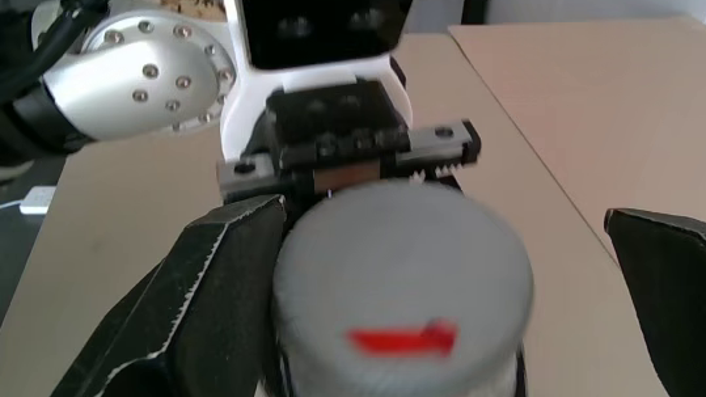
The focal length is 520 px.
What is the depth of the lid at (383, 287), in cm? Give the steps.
Actual span ≈ 4.8 cm
Edge pixels: (277, 270), (529, 312)
Span in the image = √((529 - 277)² + (312 - 270)²) = 255 px
Distance from the camera = focal length × actual span / span in the image = 520 × 4.8 / 255 = 9.8 cm
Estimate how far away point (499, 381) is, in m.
0.090
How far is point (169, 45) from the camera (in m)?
0.196
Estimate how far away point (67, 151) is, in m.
0.216
